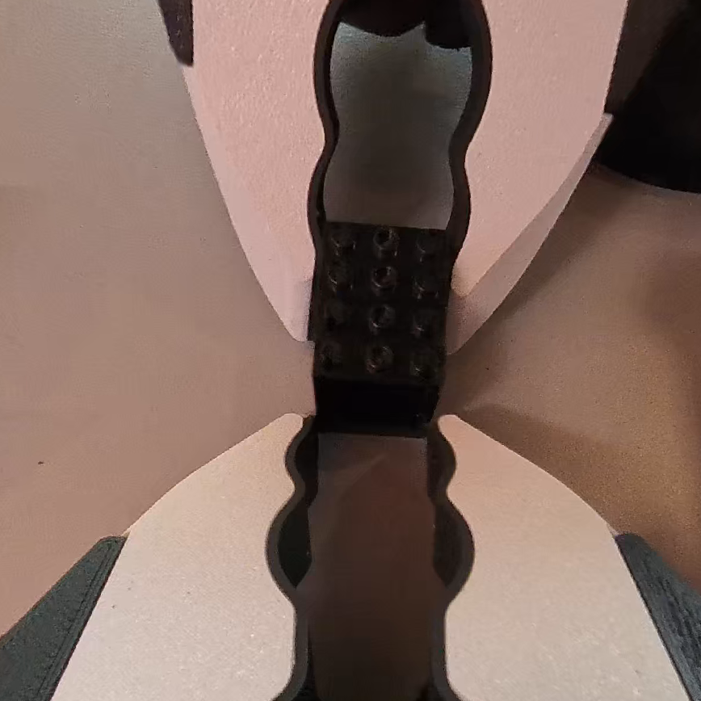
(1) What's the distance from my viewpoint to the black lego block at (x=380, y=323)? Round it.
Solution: 13 centimetres
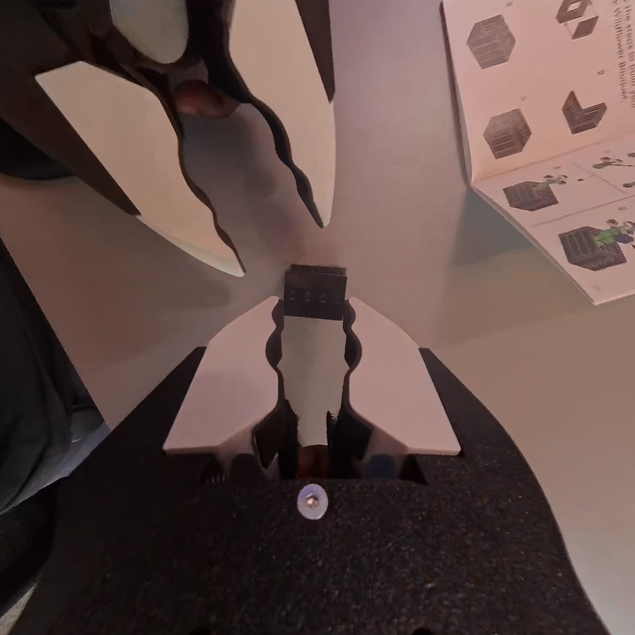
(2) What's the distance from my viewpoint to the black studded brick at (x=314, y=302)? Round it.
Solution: 14 centimetres
